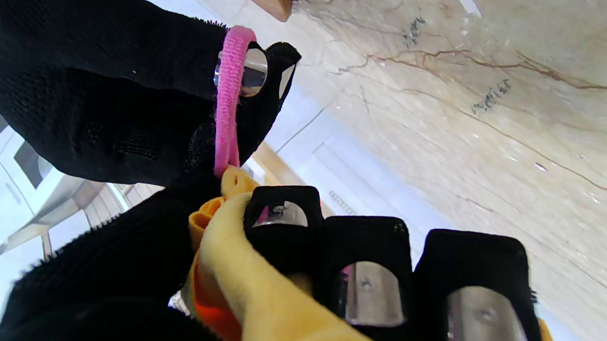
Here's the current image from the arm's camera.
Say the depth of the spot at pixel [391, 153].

43.1 cm

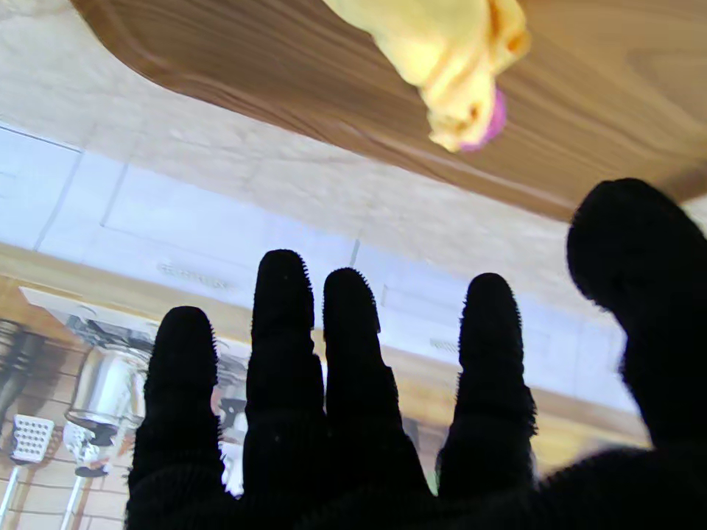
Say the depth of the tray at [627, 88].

14.9 cm

